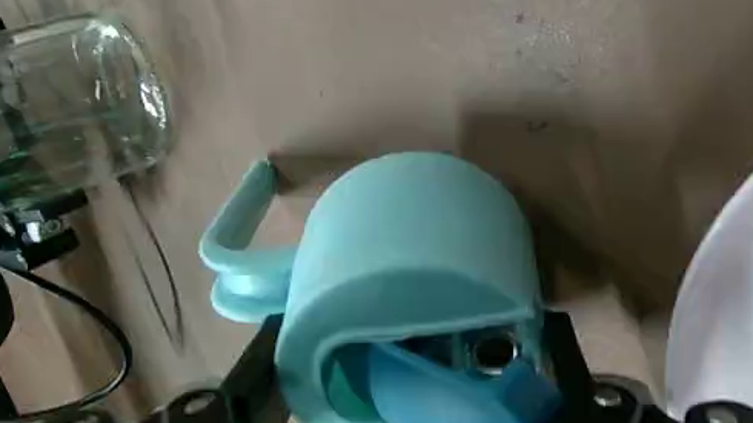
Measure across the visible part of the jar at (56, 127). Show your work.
Physical size ≈ 8.0 cm
Endpoints: (31, 25), (72, 192)
Size in the image = √((72 − 31)² + (192 − 25)²) = 172 px
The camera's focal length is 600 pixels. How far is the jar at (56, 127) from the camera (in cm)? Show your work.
Depth = focal length × physical size ÷ size in the image = 600 × 8.0 ÷ 172 = 27.9 cm
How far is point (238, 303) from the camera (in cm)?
16.1
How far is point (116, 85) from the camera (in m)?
0.284
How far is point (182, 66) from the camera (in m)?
0.266
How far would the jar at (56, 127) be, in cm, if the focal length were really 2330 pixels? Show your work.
Depth = focal length × physical size ÷ size in the image = 2330 × 8.0 ÷ 172 = 108.4 cm
